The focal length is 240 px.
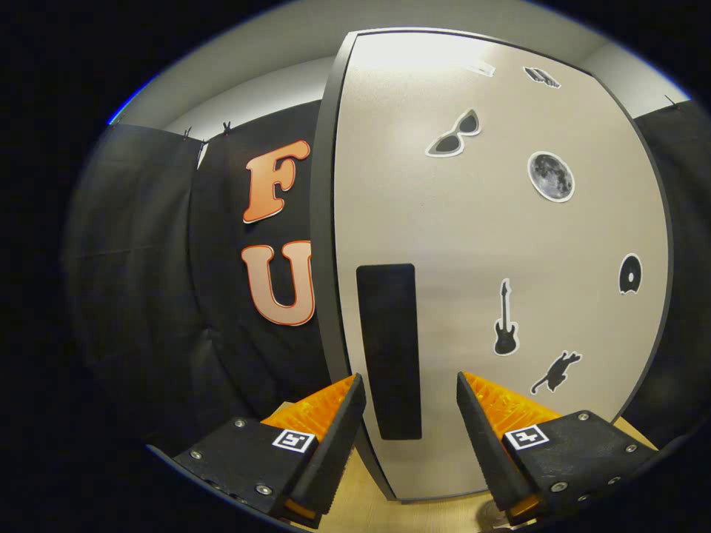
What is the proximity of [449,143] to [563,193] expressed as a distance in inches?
3.76

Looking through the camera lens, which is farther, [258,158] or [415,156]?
[258,158]

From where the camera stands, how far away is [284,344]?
81.4 cm

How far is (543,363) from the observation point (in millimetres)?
133

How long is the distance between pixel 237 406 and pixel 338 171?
3.624 feet

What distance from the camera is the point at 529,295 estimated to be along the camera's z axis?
134mm

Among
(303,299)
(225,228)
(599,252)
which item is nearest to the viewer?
(599,252)

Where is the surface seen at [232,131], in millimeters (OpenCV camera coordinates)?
(-682, -779, 935)

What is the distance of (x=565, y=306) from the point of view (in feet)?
0.42

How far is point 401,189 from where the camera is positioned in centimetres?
14.8

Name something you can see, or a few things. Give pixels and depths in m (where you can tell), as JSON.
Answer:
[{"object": "moon", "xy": [551, 177], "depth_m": 0.122}, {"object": "black vertical handle strip", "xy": [387, 347]}, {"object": "guitar", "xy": [505, 320], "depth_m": 0.139}, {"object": "cat silhouette", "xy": [555, 372]}, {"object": "shoe cabinet door", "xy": [490, 244], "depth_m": 0.138}]

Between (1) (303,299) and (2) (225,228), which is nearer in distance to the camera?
(1) (303,299)

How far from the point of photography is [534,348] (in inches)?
5.30

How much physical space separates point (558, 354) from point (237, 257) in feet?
3.20

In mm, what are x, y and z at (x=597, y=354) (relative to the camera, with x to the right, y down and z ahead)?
(207, 91, 118)

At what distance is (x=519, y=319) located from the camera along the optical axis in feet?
0.45

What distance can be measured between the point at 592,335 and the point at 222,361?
1144 mm

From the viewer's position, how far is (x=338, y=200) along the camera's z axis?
156 millimetres
